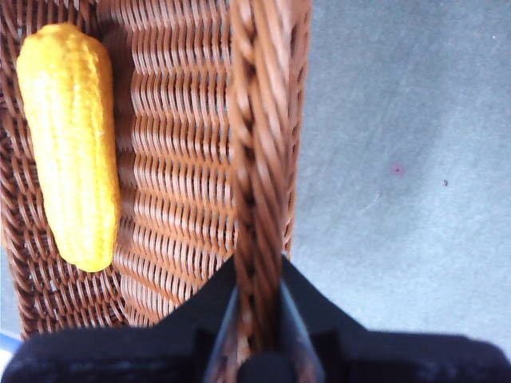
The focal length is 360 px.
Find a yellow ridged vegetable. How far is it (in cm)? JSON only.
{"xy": [65, 68], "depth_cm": 19.2}
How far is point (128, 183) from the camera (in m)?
0.222
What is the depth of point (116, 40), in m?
0.213
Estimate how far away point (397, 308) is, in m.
0.311
